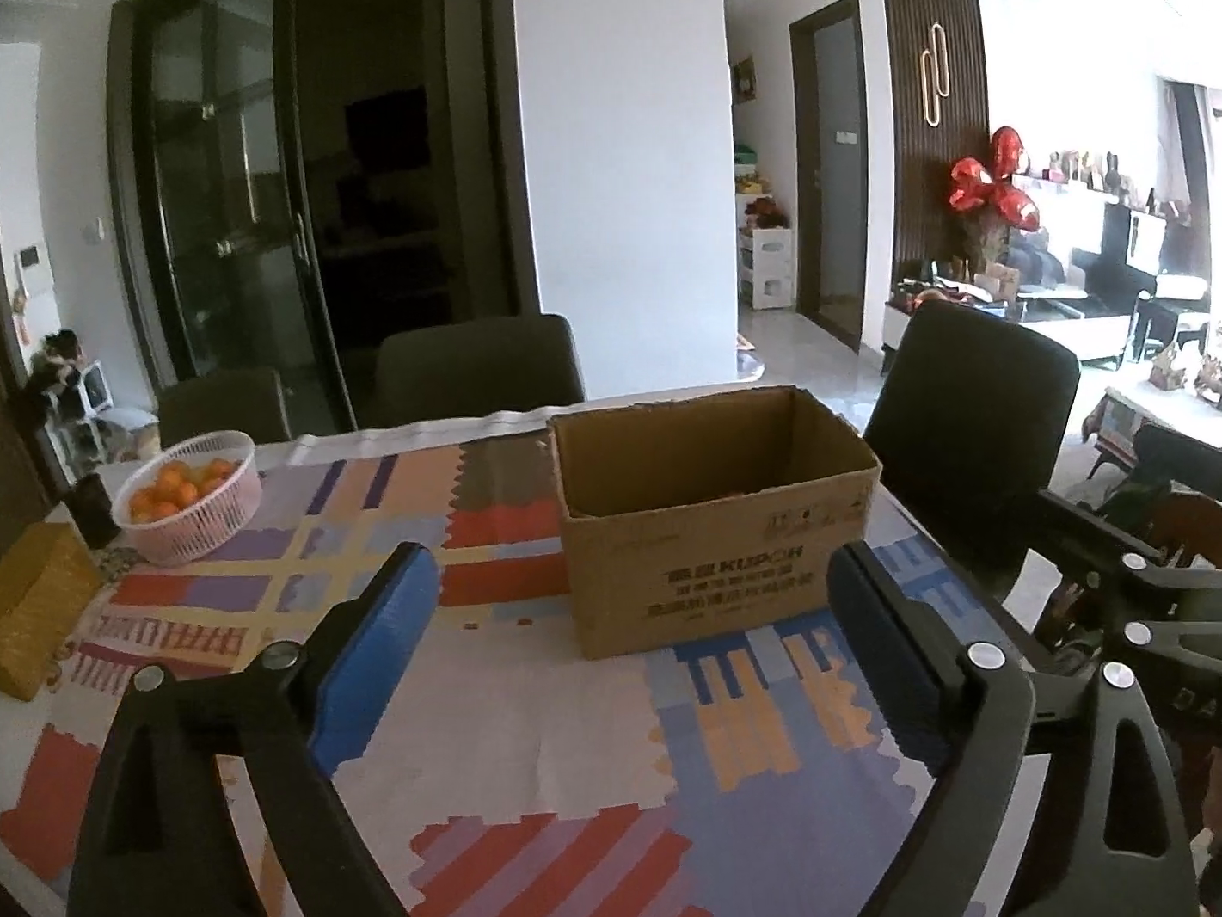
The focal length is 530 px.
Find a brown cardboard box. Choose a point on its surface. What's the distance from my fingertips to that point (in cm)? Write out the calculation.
Where the fingertips would meet: pixel (630, 540), depth ≈ 13.1 cm
Brown cardboard box: pixel (707, 514), depth ≈ 33.5 cm
Forward = object depth - fingertip depth = 33.5 - 13.1 = 20.4 cm
Right of the fingertips ≈ 4.9 cm
Down from the fingertips ≈ 3.8 cm
Distance = sqrt(forward^2 + right^2 + down^2) = sqrt(20.4^2 + 4.9^2 + 3.8^2) = 21.3 cm
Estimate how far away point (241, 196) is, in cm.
131.1
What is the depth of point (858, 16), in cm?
206.6
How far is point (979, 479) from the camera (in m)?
0.718
